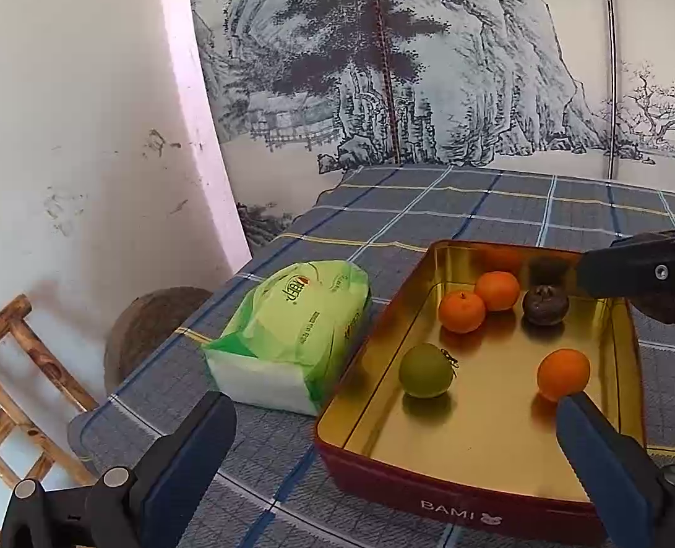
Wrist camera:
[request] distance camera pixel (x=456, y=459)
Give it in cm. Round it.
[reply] 21
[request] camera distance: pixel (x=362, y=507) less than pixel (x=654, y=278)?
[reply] Nope
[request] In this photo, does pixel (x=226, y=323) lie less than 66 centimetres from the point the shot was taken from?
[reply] Yep
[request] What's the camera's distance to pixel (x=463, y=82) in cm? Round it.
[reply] 70
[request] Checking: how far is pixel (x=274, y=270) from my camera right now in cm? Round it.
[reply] 47
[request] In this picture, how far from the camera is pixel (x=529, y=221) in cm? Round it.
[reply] 46
